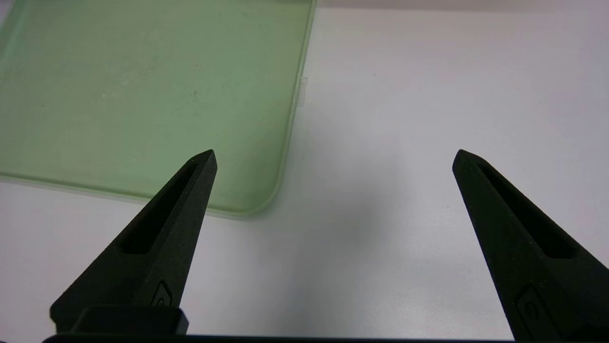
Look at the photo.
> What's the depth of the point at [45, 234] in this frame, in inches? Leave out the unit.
11.7
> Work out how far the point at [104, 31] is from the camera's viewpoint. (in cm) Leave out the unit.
35.4
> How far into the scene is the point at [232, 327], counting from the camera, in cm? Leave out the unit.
24.6
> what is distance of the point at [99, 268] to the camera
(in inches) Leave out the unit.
2.6
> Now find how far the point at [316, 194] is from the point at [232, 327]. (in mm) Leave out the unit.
126
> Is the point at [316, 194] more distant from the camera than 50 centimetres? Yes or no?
no
